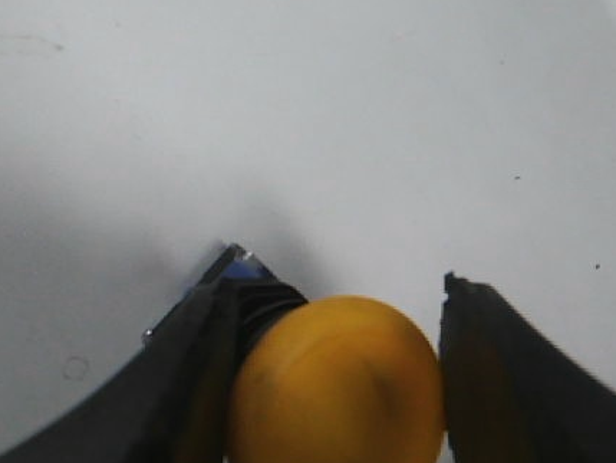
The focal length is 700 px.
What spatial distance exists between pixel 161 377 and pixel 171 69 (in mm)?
104

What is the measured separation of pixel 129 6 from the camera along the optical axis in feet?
0.557

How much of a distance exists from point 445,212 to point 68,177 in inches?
4.20

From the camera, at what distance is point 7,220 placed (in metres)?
0.162

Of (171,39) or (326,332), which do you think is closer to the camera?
(326,332)

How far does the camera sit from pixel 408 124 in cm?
20.3

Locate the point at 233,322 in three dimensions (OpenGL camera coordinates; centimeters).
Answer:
(-1.3, -1.5, -12.2)

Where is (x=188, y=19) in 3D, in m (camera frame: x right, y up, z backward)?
(-0.030, 0.053, -0.176)

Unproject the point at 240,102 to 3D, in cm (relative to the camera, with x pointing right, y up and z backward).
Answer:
(-1.8, 3.4, -18.2)

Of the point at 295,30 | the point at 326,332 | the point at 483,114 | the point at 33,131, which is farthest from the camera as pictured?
the point at 483,114

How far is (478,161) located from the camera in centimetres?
21.4

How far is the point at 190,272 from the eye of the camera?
0.179 metres

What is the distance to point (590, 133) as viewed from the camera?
233 mm

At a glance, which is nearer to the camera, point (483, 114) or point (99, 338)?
point (99, 338)

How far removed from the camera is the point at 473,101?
21.2 cm

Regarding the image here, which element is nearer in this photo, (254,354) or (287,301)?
(254,354)

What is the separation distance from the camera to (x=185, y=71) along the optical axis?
0.578 ft

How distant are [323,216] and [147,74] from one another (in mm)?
60

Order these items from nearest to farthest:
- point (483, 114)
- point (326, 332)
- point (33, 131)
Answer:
point (326, 332) → point (33, 131) → point (483, 114)

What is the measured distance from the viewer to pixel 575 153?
0.230m

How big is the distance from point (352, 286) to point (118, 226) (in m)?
0.066

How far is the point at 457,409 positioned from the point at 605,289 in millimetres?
145

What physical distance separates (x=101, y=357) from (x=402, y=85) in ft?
0.357
